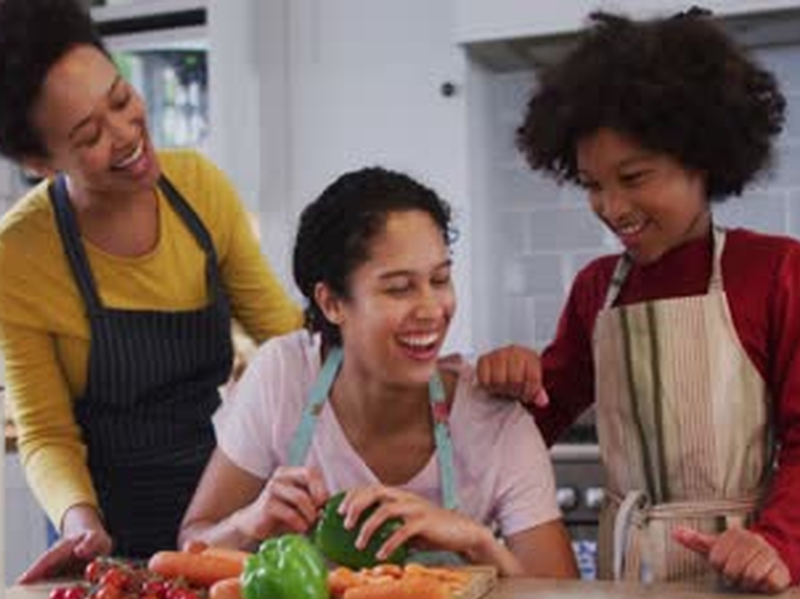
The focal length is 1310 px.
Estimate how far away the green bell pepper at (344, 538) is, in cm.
140.2
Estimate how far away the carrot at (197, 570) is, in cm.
131.8
